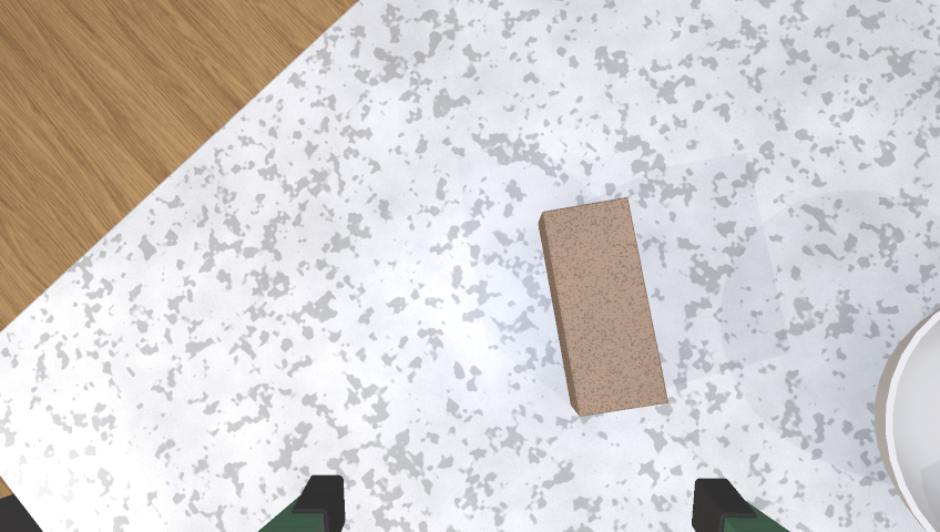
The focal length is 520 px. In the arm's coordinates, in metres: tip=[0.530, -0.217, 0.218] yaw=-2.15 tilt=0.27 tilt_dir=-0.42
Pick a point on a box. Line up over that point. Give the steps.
Box: at (601, 308)
Where the gripper would land: (508, 400)
Offset right in the picture ≈ 0.043 m
Offset up in the picture ≈ 0.049 m
Picture right, in the arm's axes = (cos(yaw), sin(yaw)) = (cos(-2.15), sin(-2.15)) = (-0.547, -0.837)
Picture up, in the arm's axes = (-sin(yaw), cos(yaw)) = (0.837, -0.547)
Move = offset right × picture right + offset up × picture up = 0.043 × (-0.547, -0.837) + 0.049 × (0.837, -0.547) = (0.017, -0.063) m
New position = tip + move = (0.530, -0.217) + (0.017, -0.063) = (0.547, -0.280) m
Distance to move = √(0.017² + (-0.063)²) = 0.065 m
Lined up before moving (within 0.02 m)? 0.065 ≥ 0.02, so no
